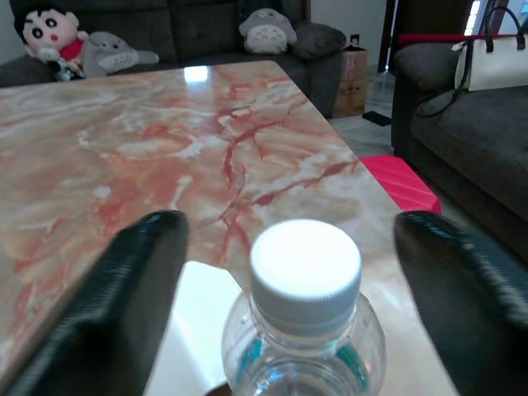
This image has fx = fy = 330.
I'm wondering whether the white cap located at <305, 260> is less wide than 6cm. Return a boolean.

true

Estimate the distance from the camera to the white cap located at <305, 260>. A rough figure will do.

8cm

